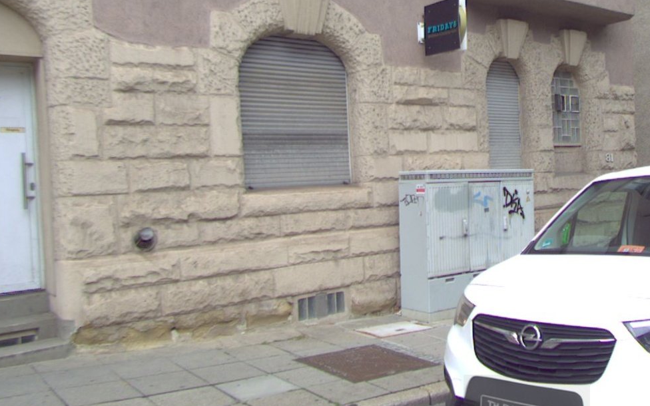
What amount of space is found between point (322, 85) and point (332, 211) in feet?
4.86

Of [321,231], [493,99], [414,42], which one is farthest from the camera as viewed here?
[493,99]

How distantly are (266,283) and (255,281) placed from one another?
0.15m

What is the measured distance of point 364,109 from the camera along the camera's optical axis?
312 inches

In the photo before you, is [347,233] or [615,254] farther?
[347,233]

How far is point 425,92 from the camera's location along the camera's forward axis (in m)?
8.37

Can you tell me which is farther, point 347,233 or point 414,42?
point 414,42

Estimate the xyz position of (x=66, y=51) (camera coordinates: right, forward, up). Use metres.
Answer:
(-2.26, 6.10, 1.29)

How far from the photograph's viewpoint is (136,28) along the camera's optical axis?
6.44 metres

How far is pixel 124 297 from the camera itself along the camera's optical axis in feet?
20.5

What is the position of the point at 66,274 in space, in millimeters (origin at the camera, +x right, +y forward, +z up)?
(-2224, 6069, -594)

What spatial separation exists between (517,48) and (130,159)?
5717 millimetres

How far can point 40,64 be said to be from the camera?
627 cm

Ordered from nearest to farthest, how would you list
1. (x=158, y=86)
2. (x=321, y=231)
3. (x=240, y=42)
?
(x=158, y=86) → (x=240, y=42) → (x=321, y=231)

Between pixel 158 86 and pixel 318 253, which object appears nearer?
pixel 158 86

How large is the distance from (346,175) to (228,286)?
2098 mm

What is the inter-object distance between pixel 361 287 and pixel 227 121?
7.88 ft

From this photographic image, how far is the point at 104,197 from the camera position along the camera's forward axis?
20.6ft

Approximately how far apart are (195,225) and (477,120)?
424 cm

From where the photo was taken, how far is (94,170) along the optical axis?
246 inches

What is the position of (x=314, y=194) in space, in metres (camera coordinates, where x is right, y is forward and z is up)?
(-0.10, 7.48, 0.09)

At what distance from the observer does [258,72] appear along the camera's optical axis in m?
7.46

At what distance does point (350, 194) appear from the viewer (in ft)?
25.4
